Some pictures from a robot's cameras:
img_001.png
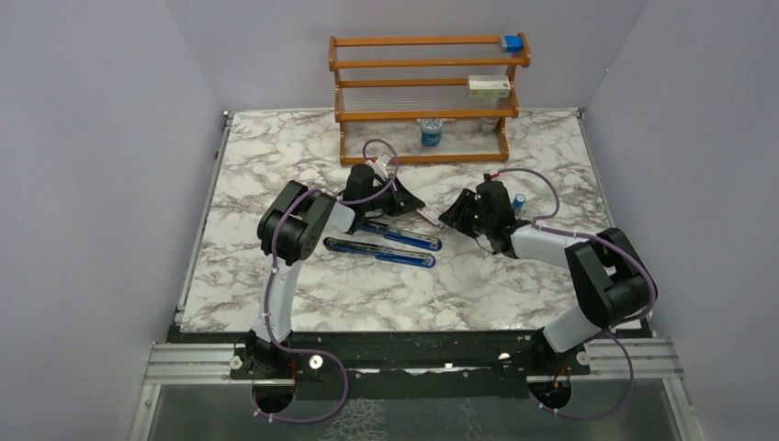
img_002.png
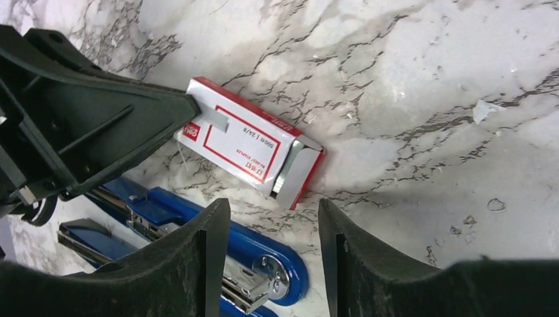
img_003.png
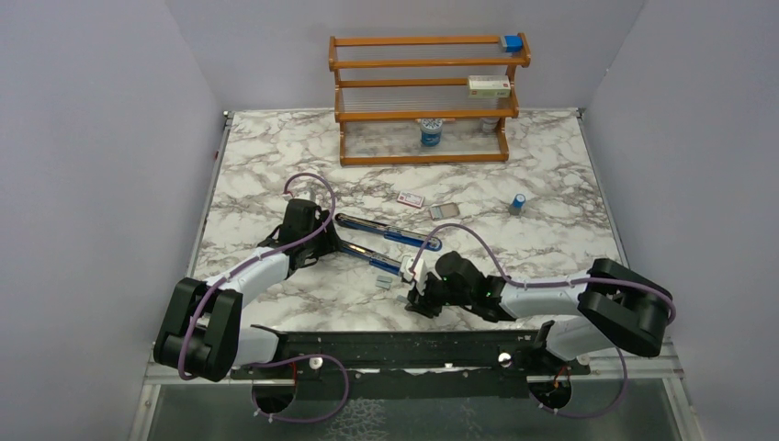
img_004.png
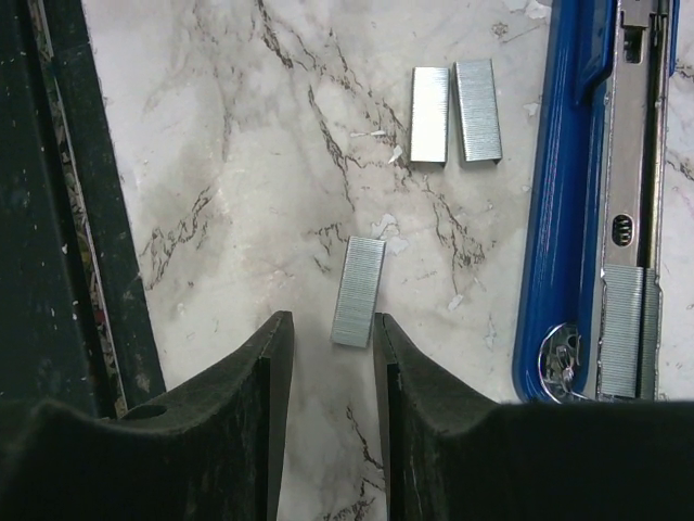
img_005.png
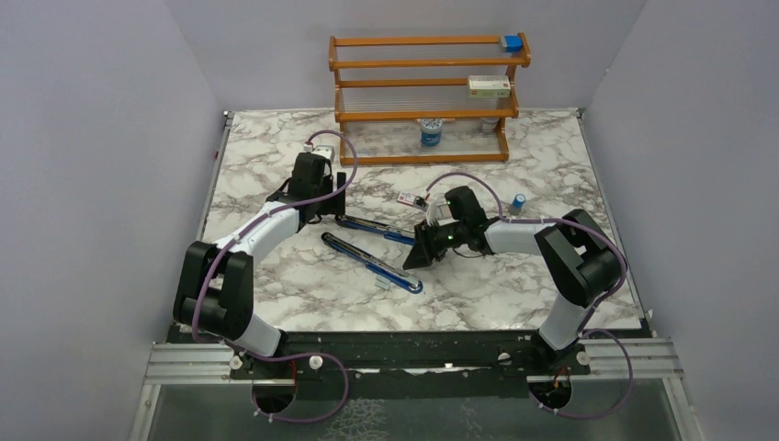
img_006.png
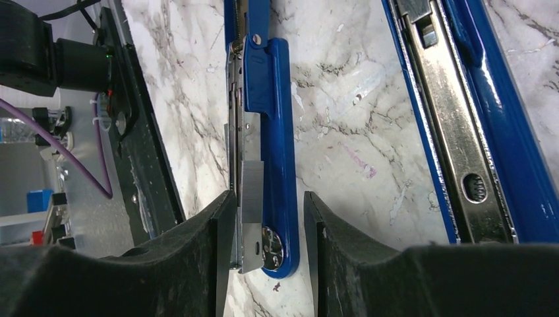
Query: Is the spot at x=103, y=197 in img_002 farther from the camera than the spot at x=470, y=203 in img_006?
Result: yes
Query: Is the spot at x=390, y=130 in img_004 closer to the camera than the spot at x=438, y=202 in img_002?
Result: no
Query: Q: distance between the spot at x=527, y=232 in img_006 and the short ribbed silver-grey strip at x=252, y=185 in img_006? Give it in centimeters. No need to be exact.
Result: 12 cm
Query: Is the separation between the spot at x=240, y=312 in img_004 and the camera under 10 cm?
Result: no
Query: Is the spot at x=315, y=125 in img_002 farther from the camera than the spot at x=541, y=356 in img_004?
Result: yes
